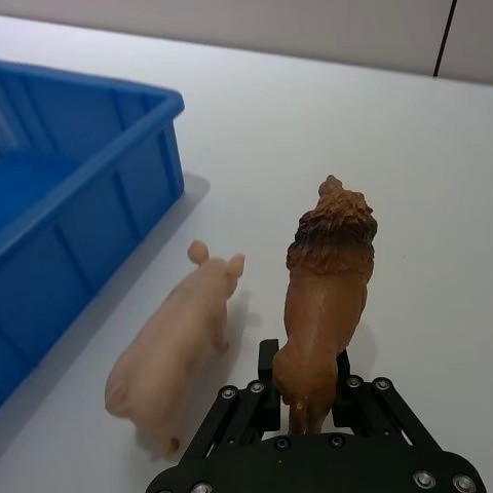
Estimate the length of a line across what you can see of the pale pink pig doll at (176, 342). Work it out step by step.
Real span ≈ 8.0 cm
Edges: (136, 426), (218, 258)
Span in the image = √((218 - 136)² + (426 - 258)²) = 187 px
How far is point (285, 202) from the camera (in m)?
0.295
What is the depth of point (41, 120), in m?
0.303
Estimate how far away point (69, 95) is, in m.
0.281
